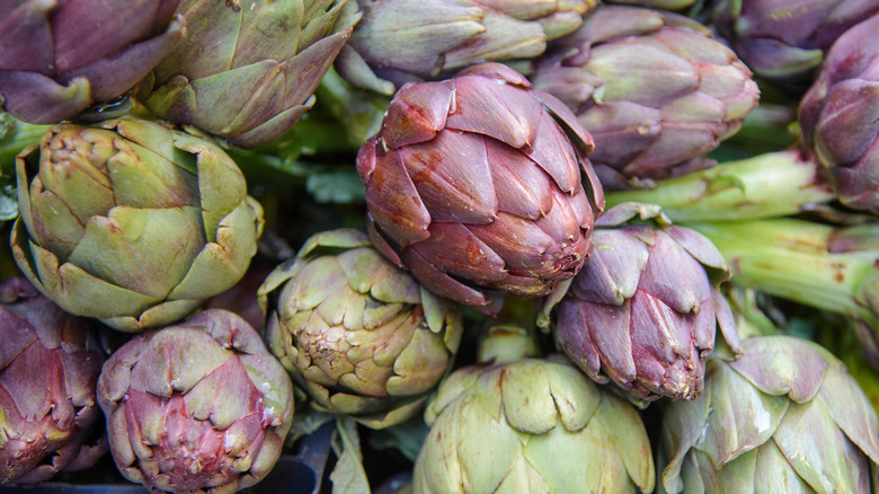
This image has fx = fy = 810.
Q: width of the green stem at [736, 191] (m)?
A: Maybe 0.024 meters.
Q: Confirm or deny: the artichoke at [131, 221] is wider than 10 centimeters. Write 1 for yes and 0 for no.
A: 0
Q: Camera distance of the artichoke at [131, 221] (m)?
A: Maybe 0.268 meters.
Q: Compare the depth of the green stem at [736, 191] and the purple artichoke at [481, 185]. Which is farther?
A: The green stem is farther.
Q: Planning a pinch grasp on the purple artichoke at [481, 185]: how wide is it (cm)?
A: 7.7 centimeters
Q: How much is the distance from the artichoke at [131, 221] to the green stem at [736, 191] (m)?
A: Approximately 0.240 meters.
